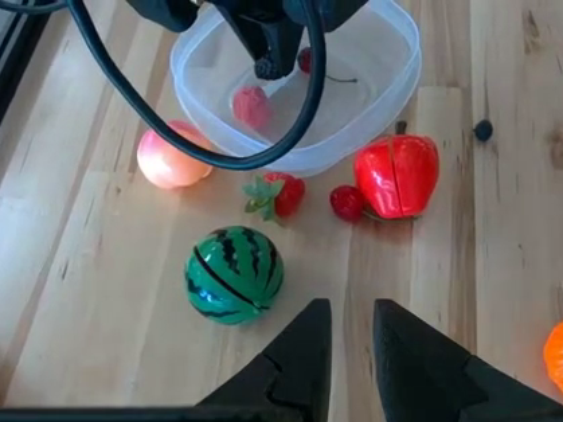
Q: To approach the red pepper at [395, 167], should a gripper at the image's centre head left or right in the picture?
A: right
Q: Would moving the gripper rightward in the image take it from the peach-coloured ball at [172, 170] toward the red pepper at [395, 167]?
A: yes
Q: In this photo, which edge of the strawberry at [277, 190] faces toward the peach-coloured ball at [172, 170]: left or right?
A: left
